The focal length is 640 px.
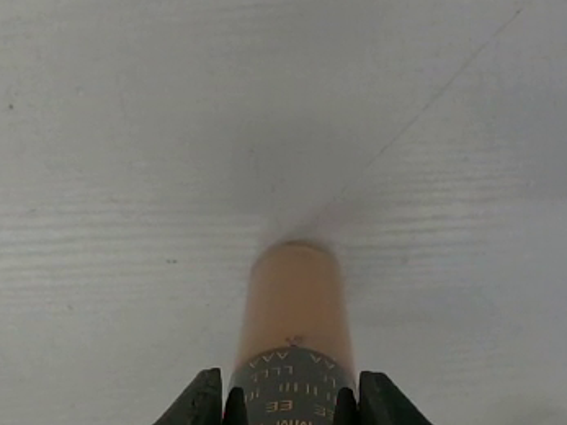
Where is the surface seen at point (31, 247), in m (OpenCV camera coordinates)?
(-0.084, 0.012, 0.217)

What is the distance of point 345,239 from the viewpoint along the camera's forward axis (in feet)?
0.69

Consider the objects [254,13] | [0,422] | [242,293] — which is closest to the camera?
[254,13]

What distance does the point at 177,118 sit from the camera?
0.20 m

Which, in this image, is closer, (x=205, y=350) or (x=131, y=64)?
(x=131, y=64)

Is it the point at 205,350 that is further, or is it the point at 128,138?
the point at 205,350

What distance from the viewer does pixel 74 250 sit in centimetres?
21.6

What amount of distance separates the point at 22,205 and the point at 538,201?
0.17 metres

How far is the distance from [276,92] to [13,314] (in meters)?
0.12

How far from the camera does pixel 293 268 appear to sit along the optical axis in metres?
0.19

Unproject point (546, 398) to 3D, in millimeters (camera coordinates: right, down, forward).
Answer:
(95, 67, 224)

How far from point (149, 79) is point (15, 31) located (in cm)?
4.1

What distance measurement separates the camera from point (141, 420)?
0.24m

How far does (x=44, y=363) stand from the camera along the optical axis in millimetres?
231

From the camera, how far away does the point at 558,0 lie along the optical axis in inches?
7.25

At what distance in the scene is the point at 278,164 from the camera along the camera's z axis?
7.99 inches

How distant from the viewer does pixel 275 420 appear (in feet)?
0.38

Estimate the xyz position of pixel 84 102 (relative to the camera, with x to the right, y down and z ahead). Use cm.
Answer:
(-6.0, -3.3, 20.0)

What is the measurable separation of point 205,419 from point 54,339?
0.14 metres

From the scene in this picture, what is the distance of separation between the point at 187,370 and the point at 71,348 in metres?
0.04

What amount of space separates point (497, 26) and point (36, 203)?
5.96 inches

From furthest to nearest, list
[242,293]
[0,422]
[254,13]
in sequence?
[0,422] > [242,293] > [254,13]

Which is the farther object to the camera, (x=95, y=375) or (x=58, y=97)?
(x=95, y=375)
